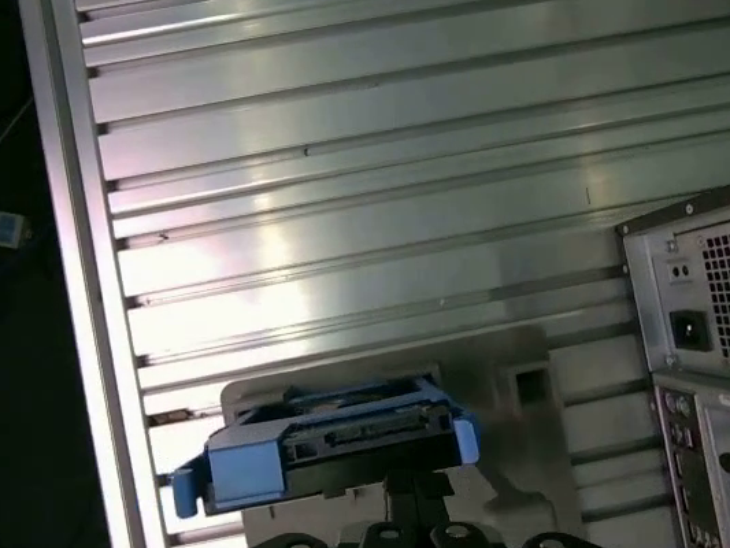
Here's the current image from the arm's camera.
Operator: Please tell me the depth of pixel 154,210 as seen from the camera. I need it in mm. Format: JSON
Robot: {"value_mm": 371}
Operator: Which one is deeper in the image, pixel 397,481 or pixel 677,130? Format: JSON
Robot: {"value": "pixel 677,130"}
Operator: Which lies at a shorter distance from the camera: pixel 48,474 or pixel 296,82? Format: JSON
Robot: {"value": "pixel 296,82"}
